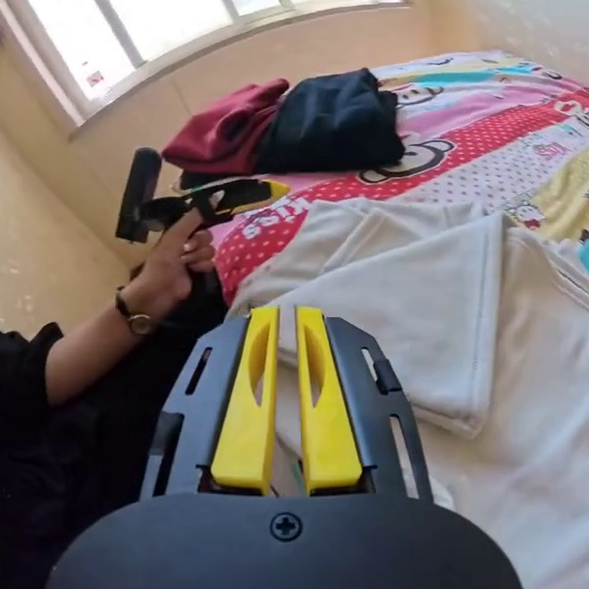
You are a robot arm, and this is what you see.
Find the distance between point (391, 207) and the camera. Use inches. 14.3
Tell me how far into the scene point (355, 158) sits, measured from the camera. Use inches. 17.9
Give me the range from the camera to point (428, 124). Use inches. 20.3
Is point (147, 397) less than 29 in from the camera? Yes.
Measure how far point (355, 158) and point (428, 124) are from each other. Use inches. 9.9
